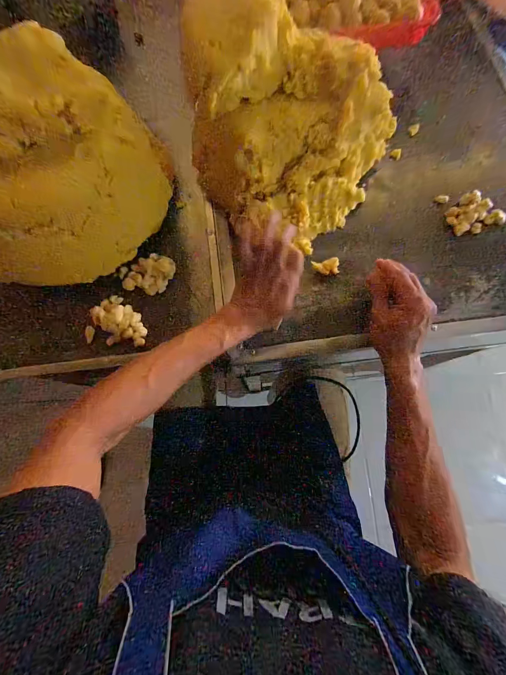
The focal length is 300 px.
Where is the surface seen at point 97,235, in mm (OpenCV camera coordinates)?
(-240, -158, 459)

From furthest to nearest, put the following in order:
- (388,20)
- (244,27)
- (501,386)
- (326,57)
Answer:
(501,386) → (388,20) → (326,57) → (244,27)

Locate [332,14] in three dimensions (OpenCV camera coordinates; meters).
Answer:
(0.141, -0.573, 0.526)

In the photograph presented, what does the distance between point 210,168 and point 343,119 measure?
22.5 centimetres

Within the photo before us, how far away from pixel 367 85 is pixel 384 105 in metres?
0.054

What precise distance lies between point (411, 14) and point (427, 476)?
0.747 meters

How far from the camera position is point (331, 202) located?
0.495 m

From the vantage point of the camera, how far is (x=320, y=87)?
1.340ft

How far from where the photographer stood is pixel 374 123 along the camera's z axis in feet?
1.481

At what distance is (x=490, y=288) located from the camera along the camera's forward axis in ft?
1.522

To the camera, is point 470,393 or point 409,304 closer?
point 409,304

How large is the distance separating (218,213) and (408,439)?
0.463 metres

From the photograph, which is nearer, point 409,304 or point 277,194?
point 409,304

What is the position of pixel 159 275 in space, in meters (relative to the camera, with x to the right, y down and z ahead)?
(-0.153, -0.102, 0.486)

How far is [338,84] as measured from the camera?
1.316 feet

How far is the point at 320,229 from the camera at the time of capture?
19.62 inches

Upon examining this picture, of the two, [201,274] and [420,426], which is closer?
[420,426]

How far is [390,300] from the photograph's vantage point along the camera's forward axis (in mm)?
413

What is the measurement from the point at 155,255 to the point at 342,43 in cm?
38.5

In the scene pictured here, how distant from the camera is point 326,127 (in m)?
0.428

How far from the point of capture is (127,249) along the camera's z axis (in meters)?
0.501

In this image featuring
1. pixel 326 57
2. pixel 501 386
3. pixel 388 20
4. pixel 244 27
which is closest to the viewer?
pixel 244 27

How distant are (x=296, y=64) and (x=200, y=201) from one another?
241 millimetres
